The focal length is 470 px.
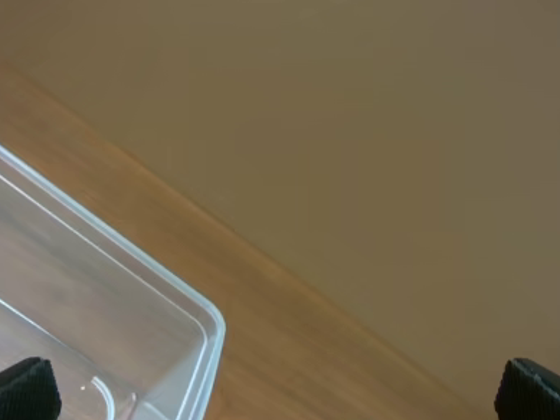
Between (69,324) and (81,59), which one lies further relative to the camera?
(81,59)

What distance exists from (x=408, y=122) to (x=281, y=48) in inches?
7.20

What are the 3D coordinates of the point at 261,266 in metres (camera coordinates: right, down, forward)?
(-0.025, 0.077, 0.634)

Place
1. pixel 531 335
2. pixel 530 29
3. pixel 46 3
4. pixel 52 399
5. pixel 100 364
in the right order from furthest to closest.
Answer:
1. pixel 531 335
2. pixel 46 3
3. pixel 530 29
4. pixel 100 364
5. pixel 52 399

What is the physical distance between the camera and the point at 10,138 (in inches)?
19.20

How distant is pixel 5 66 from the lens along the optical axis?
596 millimetres

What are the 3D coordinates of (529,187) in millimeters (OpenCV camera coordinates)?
(324, -29, 602)

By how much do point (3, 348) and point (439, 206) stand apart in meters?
0.517

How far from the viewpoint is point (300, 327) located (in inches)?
22.86

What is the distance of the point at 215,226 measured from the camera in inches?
24.98

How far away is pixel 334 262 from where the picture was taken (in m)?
0.671

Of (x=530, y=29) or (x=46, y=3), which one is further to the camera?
(x=46, y=3)

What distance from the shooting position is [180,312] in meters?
0.317

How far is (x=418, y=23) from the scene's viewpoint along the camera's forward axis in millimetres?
545

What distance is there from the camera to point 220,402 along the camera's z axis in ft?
1.306

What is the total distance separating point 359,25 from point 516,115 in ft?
0.729

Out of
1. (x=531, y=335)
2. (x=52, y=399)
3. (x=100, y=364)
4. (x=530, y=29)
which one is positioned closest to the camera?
(x=52, y=399)

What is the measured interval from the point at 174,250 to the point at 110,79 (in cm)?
25.0

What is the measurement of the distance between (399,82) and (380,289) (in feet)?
0.961

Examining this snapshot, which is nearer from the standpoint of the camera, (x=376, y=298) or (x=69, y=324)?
(x=69, y=324)

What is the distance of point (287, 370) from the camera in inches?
19.50

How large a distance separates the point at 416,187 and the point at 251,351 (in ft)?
1.007

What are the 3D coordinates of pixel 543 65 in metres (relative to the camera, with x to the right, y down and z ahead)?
(0.310, -0.170, 0.546)
